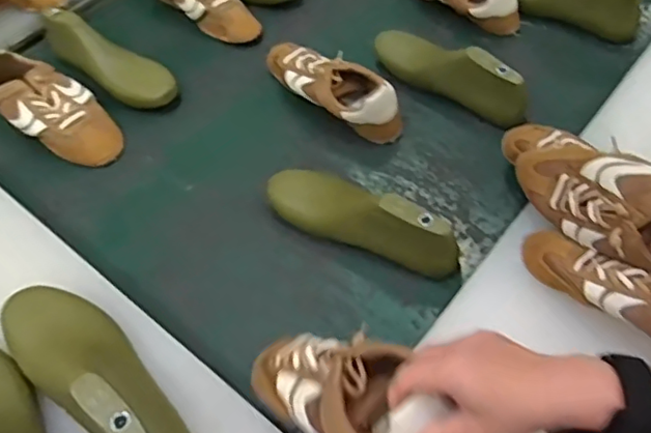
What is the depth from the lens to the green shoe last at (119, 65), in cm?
92.5
